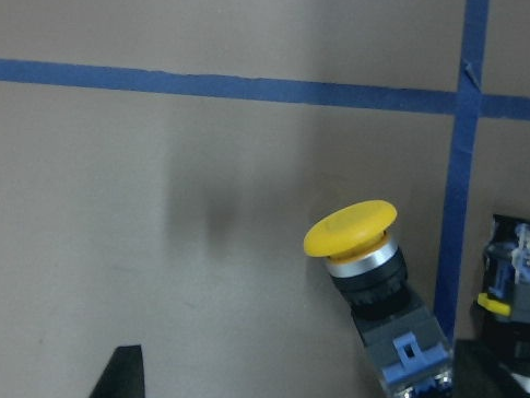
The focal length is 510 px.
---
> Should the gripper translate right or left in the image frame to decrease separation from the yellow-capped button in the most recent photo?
Right
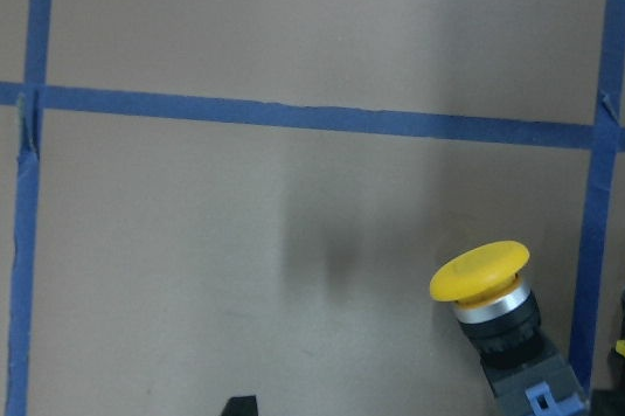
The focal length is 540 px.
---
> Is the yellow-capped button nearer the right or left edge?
Right
